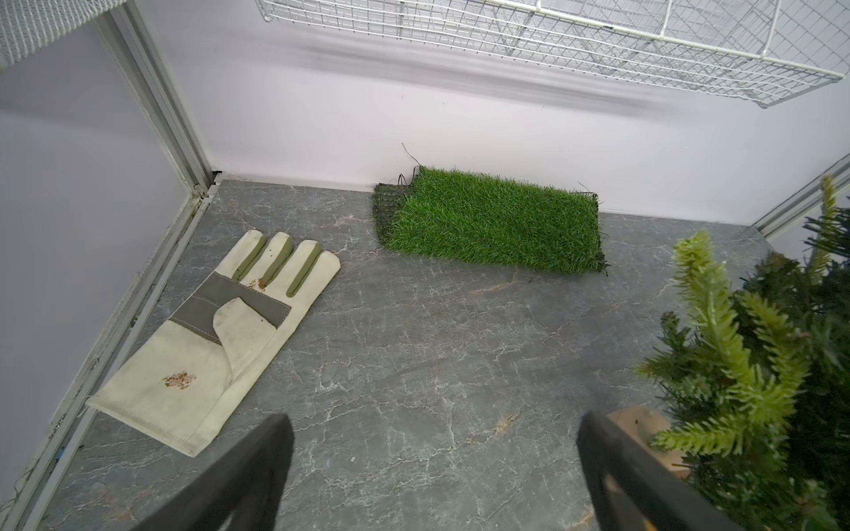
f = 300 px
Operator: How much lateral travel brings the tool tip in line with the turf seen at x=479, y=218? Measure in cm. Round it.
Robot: right 8
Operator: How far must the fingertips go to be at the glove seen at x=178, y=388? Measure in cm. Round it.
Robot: 35
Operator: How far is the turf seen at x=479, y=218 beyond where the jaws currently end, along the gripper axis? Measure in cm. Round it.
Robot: 40
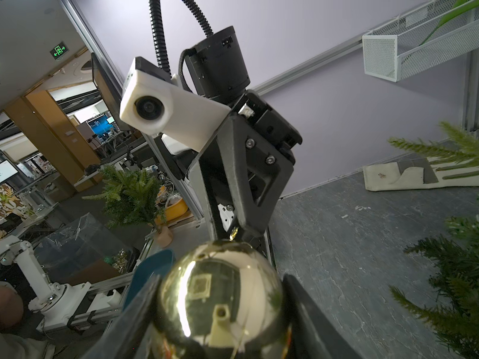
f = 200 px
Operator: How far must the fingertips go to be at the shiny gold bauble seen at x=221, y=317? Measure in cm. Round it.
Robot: 3
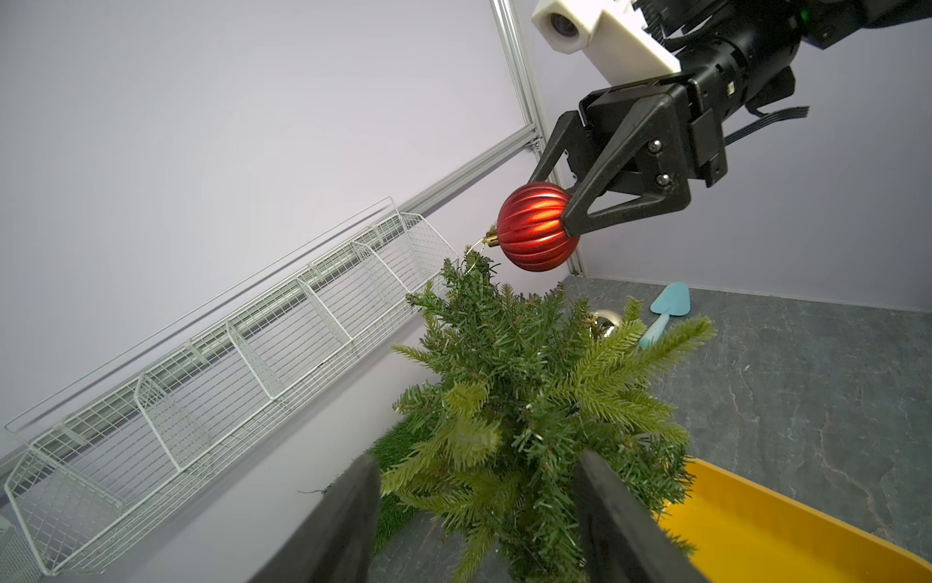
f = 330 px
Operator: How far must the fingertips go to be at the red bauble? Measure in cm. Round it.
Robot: 13
